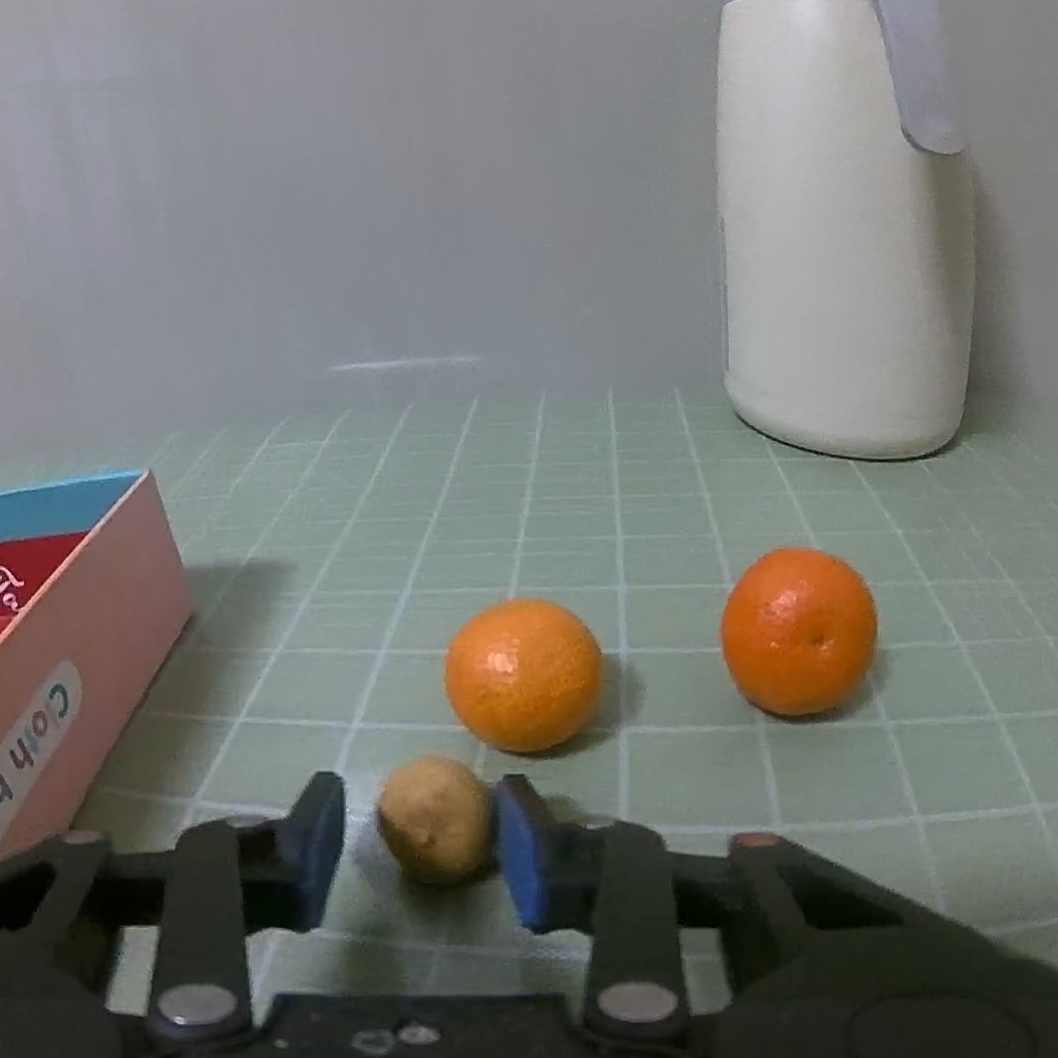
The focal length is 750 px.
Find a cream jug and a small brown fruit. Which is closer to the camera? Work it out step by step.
Cream jug: pixel (845, 214), depth ≈ 22.9 cm
Small brown fruit: pixel (436, 832), depth ≈ 14.6 cm
Depths: 14.6 < 22.9
Answer: small brown fruit
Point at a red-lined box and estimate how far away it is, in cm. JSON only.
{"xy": [58, 675], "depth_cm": 18.4}
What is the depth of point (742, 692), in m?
0.179
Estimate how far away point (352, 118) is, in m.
0.370
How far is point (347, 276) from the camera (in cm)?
42.9
